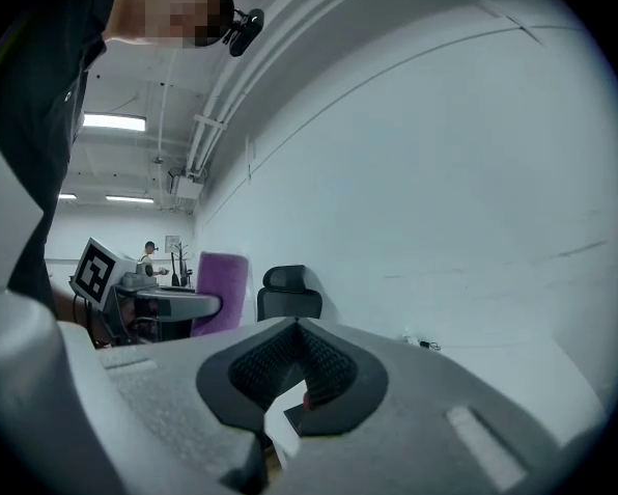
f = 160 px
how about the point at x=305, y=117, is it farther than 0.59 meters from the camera Yes
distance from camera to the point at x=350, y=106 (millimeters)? Roughly 733 millimeters
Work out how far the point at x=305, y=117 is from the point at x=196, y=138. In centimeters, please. Roughly 152.6 centimeters
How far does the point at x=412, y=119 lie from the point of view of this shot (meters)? Roughly 0.531 meters
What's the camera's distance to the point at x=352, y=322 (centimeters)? Roughly 77.4 centimeters
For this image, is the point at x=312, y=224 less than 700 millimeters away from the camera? No
